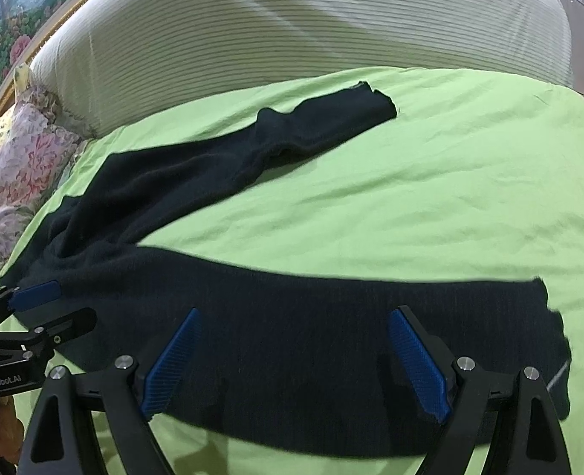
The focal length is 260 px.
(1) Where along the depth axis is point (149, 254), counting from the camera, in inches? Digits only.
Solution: 8.1
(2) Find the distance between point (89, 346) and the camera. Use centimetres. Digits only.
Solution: 16.8
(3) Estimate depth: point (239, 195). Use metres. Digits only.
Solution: 0.258
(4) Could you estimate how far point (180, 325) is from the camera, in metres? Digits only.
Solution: 0.096
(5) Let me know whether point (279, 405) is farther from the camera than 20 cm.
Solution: Nope
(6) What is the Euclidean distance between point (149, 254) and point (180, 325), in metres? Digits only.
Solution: 0.138
